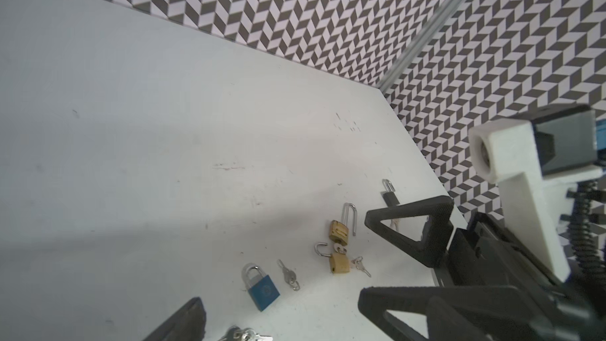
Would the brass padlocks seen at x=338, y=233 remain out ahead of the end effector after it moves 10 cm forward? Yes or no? yes
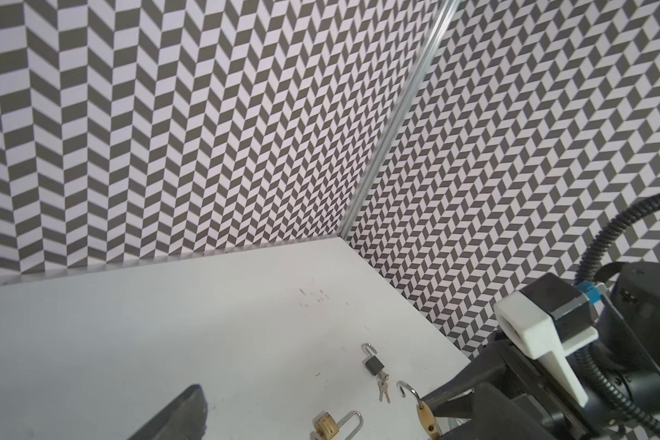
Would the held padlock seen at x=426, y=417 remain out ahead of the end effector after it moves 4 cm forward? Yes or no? yes
